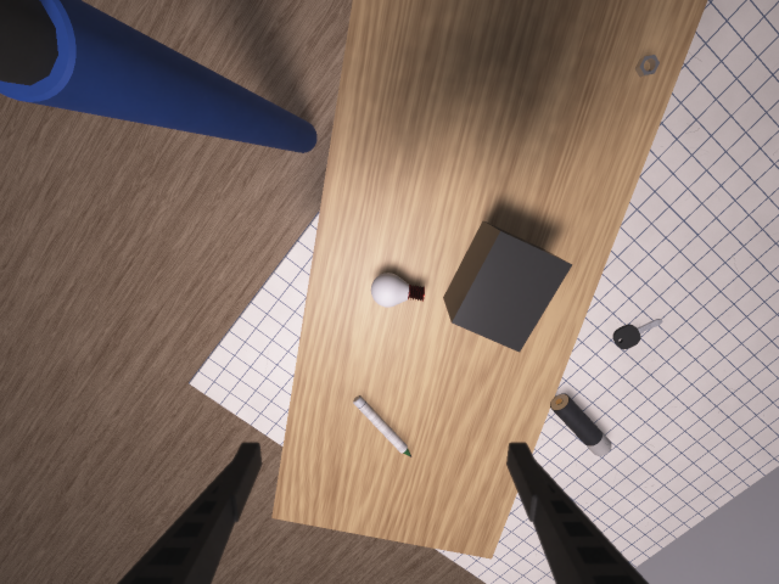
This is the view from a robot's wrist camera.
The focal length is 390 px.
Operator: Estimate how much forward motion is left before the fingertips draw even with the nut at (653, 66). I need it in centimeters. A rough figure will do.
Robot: approx. 24 centimeters
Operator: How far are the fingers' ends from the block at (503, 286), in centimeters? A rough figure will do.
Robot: approx. 20 centimeters
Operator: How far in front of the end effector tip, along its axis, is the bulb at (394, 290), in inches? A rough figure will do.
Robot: approx. 9 inches
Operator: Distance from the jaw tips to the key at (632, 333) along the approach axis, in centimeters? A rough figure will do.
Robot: approx. 23 centimeters
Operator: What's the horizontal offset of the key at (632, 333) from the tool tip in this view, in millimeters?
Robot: right 229 millimeters
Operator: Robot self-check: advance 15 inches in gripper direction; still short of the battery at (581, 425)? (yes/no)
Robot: no
